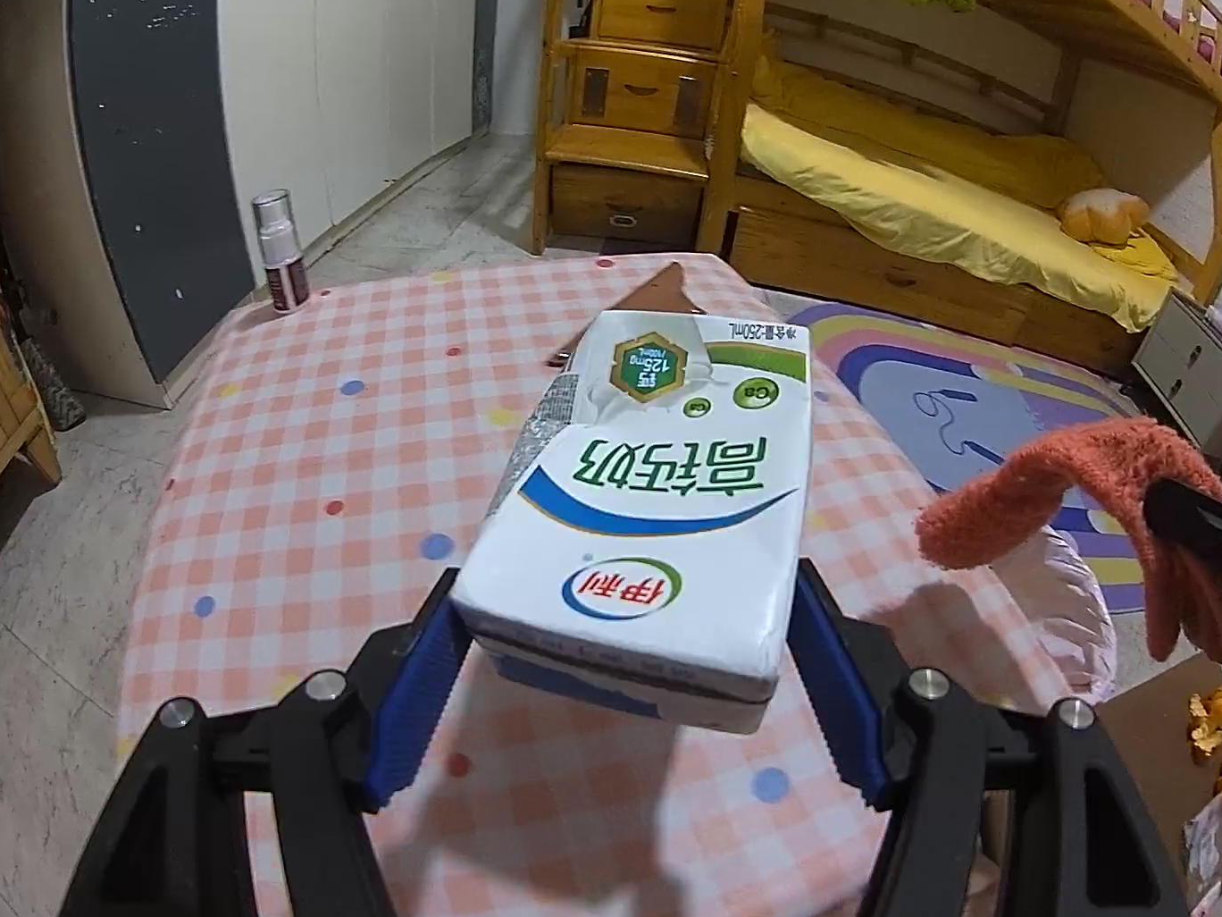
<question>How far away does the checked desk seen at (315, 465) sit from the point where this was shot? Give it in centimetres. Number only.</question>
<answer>26.3</answer>
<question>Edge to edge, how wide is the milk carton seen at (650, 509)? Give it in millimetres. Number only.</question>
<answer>63</answer>
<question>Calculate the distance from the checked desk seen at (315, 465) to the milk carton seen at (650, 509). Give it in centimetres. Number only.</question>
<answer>22.7</answer>
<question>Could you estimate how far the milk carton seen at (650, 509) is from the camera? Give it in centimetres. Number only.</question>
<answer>11.5</answer>
